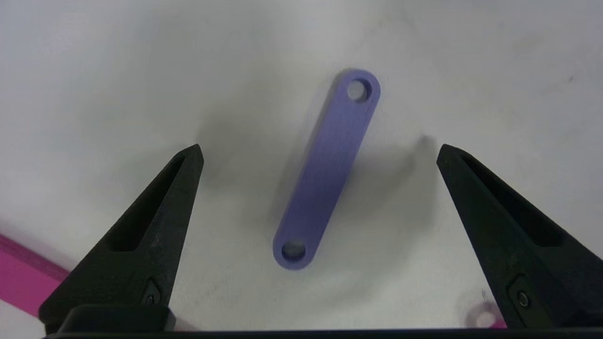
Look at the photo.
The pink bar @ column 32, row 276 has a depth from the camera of 12.0 cm.
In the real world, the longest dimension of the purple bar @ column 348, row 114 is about 8.8 cm.
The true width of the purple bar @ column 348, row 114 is 1.8 cm.
